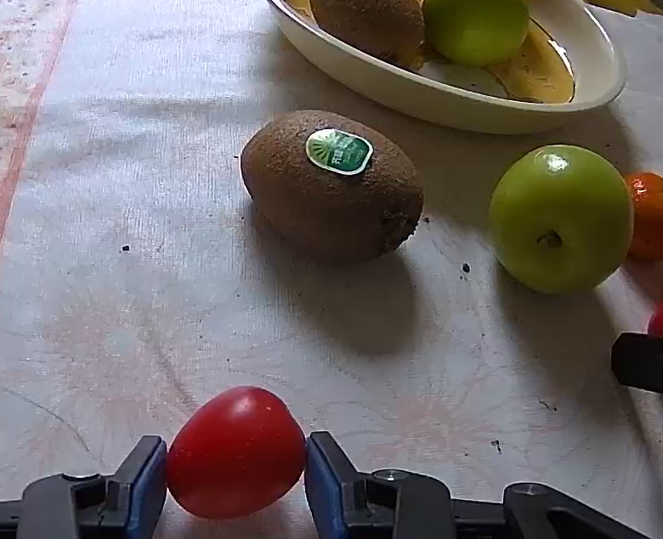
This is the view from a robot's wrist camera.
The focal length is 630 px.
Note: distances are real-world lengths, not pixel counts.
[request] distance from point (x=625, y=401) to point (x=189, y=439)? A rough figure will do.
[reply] about 6 inches
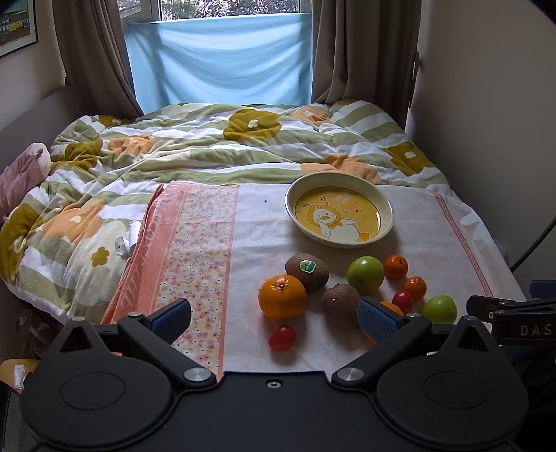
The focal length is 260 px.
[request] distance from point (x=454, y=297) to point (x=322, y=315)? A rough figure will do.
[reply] about 9 inches
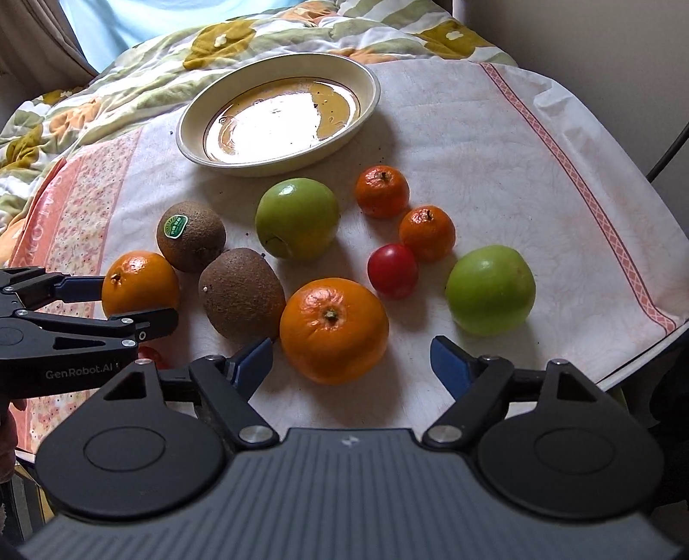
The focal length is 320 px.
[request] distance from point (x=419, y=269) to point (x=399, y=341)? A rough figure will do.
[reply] about 2 inches
